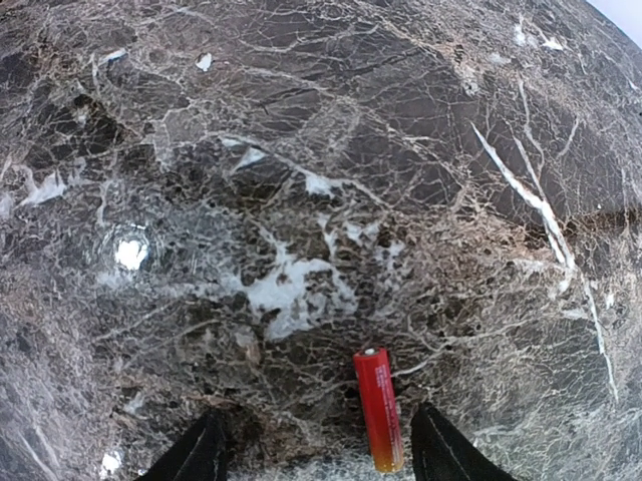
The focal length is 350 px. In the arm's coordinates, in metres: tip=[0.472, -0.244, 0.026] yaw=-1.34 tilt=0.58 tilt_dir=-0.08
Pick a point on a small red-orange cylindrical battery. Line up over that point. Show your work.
Small red-orange cylindrical battery: pixel (371, 361)
Where the gripper would land: (315, 414)
Offset right in the image ≈ 0.017 m
Offset up in the image ≈ 0.019 m
Image right, in the arm's axes = (cos(yaw), sin(yaw)) = (cos(-1.34), sin(-1.34)) = (0.229, -0.973)
Image up, in the arm's axes = (-sin(yaw), cos(yaw)) = (0.973, 0.229)
Move = offset right × image right + offset up × image up = 0.017 × (0.229, -0.973) + 0.019 × (0.973, 0.229) = (0.022, -0.012) m
Goal = tip + move = (0.472, -0.244) + (0.022, -0.012) = (0.494, -0.256) m
Distance to move = √(0.022² + (-0.012)²) = 0.025 m
Lined up before the move (within 0.02 m)? 0.025 ≥ 0.02, so no
